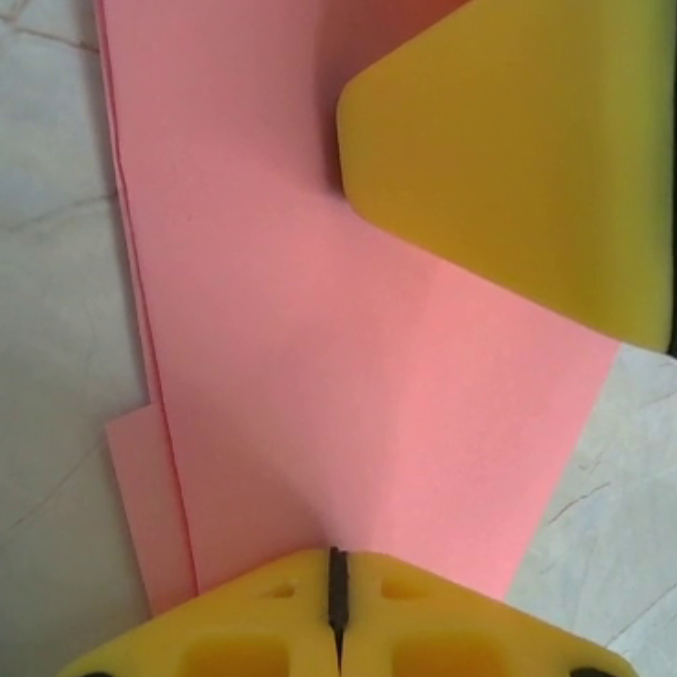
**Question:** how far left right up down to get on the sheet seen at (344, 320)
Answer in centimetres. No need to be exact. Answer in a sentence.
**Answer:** Shift 0 cm to the right and 3 cm up.

